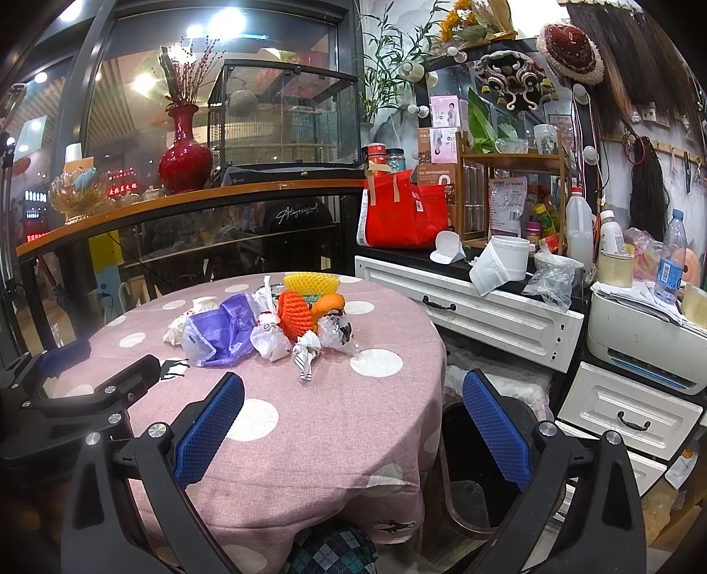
The estimated depth of the surface at <469, 391> from the camera is 4.0 inches.
The actual distance between the surface at <313, 314> and the surface at <220, 414> is close to 12.7 inches.
Compared with the surface at <220, 414>, the surface at <499, 210> is farther from the lens by 25.6 inches.
